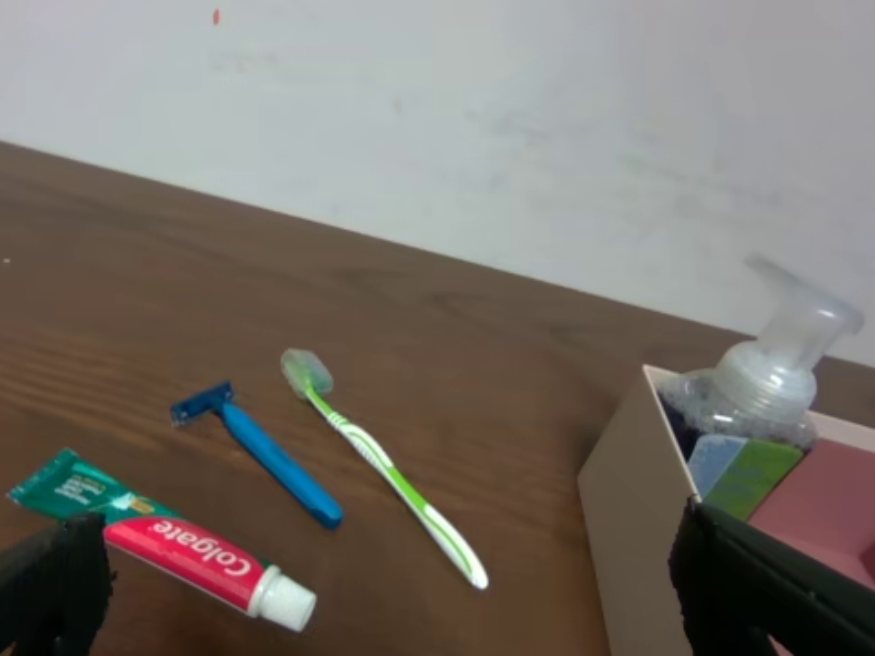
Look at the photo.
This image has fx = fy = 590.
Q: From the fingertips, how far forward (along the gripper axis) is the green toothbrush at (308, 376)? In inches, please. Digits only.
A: 10.2
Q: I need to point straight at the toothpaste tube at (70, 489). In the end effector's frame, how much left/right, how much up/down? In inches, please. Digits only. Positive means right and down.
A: [-5.7, 4.5]
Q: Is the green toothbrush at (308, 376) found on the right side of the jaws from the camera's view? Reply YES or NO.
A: NO
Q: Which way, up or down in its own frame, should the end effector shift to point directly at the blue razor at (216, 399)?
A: down
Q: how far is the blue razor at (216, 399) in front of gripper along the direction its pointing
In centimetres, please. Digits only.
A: 22.2
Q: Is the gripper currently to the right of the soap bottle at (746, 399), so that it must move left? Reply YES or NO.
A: NO
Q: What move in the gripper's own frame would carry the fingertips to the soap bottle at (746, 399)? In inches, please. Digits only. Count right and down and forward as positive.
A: [7.0, 3.3, 6.7]
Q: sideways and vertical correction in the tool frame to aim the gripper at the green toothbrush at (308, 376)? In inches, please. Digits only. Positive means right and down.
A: [-1.8, 4.8]
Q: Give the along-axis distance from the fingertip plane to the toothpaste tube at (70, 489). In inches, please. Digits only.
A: 5.6
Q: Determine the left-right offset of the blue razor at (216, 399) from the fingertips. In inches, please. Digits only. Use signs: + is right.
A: -3.8
